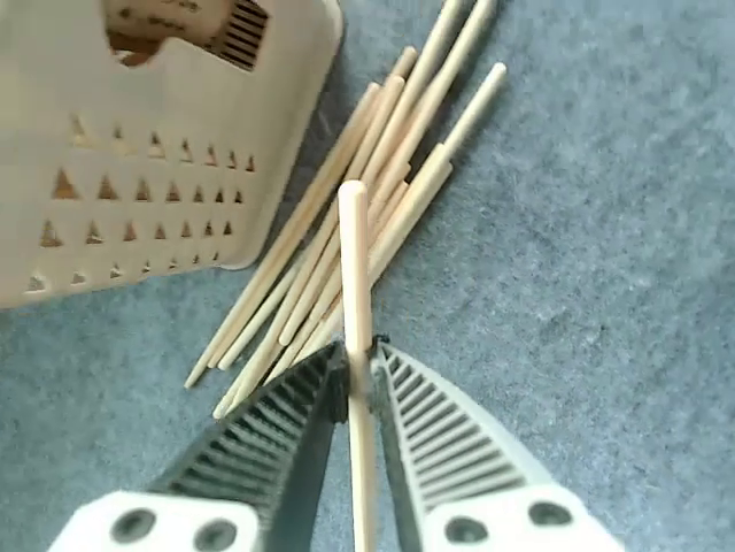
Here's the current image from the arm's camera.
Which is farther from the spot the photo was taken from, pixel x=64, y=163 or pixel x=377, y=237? pixel x=377, y=237
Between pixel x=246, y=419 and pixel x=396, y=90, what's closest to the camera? pixel x=246, y=419
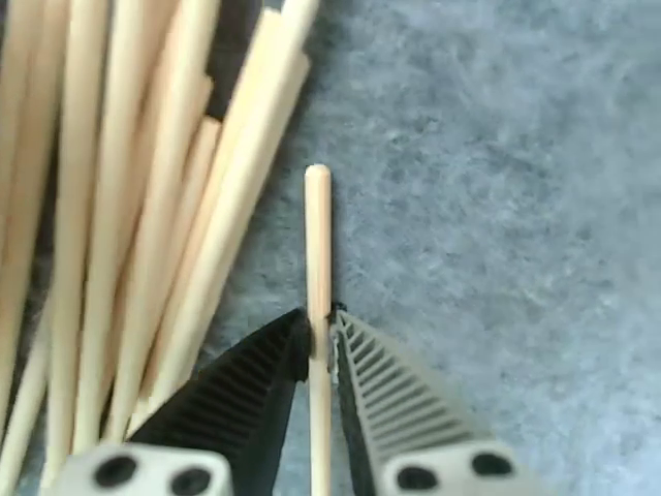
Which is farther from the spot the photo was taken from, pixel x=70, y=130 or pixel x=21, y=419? pixel x=21, y=419
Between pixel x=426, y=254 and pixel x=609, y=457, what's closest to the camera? pixel x=426, y=254
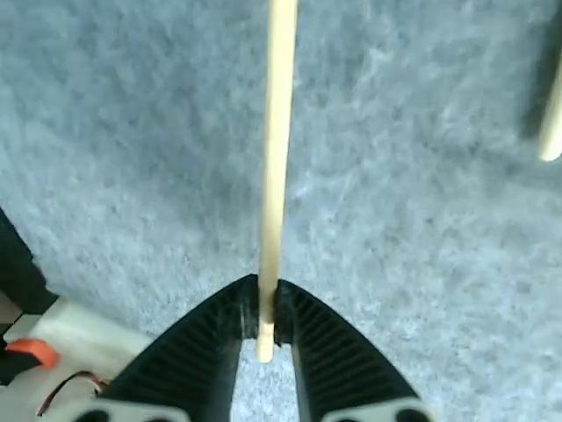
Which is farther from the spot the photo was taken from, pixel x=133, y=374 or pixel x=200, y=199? pixel x=200, y=199
